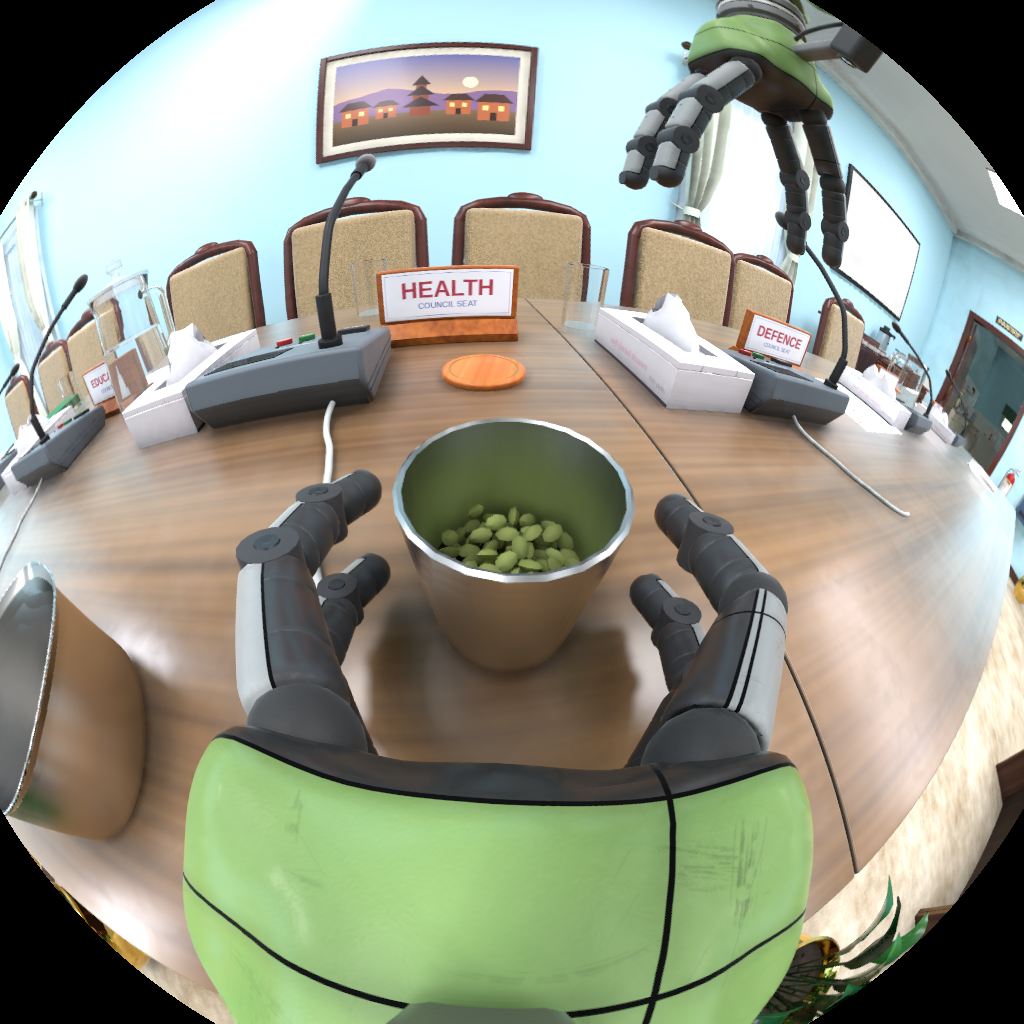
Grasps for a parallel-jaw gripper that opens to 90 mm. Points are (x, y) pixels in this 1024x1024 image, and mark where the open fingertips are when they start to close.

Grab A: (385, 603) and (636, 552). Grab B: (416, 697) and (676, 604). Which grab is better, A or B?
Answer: A

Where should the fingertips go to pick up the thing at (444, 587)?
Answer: [[404, 587], [608, 603]]

